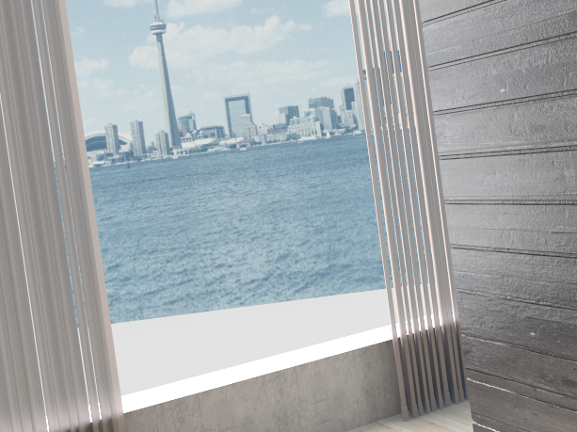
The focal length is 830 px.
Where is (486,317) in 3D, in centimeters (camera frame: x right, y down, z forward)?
(54, 28, 225)

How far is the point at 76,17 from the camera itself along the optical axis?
1246 inches

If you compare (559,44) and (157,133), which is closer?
(559,44)

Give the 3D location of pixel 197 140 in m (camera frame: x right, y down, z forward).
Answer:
(-3.45, -2.86, 31.78)

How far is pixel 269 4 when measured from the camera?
3108cm

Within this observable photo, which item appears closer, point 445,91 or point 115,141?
point 445,91

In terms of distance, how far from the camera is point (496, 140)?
2.10m

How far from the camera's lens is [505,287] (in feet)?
7.08

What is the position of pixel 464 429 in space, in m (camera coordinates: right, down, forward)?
(0.56, 0.68, 2.68)

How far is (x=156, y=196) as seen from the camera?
32.1 meters

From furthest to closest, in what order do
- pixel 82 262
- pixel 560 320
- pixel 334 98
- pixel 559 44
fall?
pixel 334 98 → pixel 82 262 → pixel 560 320 → pixel 559 44

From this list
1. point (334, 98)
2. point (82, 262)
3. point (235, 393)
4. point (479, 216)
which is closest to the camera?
point (479, 216)

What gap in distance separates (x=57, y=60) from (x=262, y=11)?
2970 centimetres

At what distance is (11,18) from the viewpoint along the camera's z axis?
7.45 feet

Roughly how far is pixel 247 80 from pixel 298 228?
592 centimetres

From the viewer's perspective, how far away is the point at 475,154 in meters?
2.19

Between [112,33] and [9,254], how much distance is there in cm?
3072

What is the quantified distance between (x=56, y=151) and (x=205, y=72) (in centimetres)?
2975

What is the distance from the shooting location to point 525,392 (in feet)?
7.08

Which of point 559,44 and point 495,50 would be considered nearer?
point 559,44

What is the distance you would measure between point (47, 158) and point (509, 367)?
1.37 metres

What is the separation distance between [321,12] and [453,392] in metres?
29.2

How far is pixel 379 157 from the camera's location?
9.16 feet
